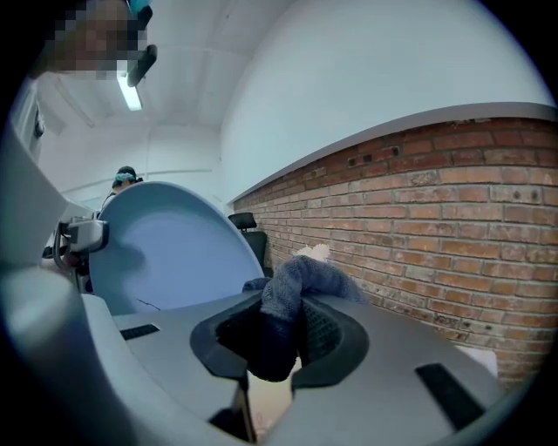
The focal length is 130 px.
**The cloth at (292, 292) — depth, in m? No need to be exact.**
It's 0.09 metres away.

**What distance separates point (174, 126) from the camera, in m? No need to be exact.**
Somewhere near 2.35 metres.

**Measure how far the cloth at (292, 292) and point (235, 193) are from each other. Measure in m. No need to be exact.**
Looks like 1.95 metres.

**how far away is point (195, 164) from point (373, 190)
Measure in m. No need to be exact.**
approx 3.55 metres

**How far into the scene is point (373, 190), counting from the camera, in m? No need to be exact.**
It's about 0.49 metres away.

